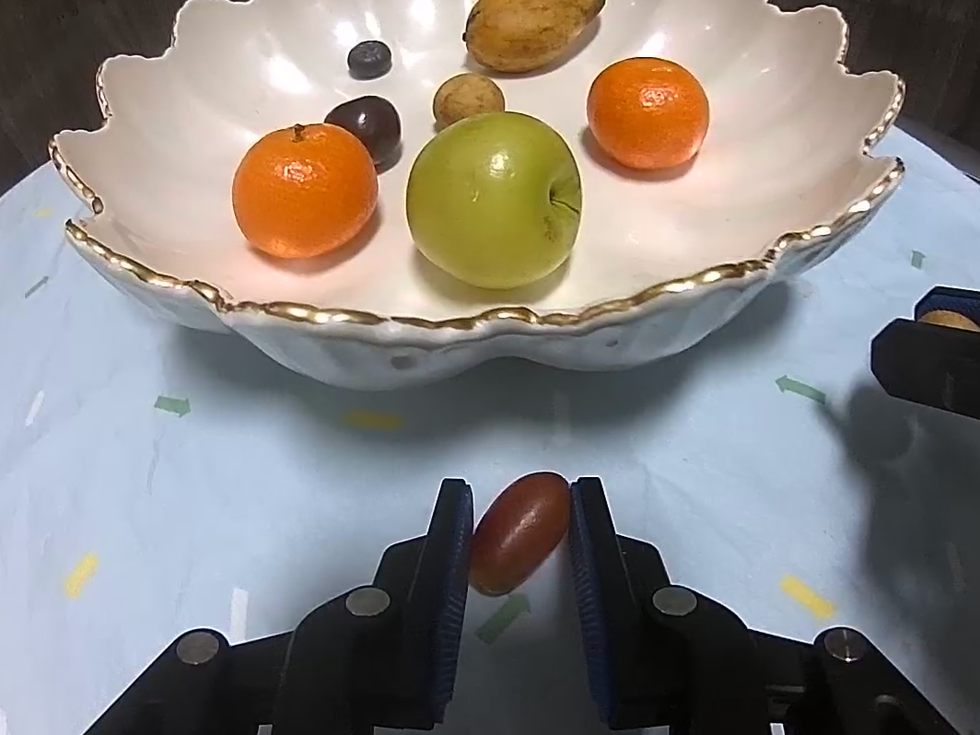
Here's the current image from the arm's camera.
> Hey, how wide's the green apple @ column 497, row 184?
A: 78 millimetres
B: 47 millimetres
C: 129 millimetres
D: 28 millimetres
B
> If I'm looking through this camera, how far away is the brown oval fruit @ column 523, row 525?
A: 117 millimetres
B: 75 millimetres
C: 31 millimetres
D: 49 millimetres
A
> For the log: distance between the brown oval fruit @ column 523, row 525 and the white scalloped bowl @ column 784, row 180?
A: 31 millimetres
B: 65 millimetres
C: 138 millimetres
C
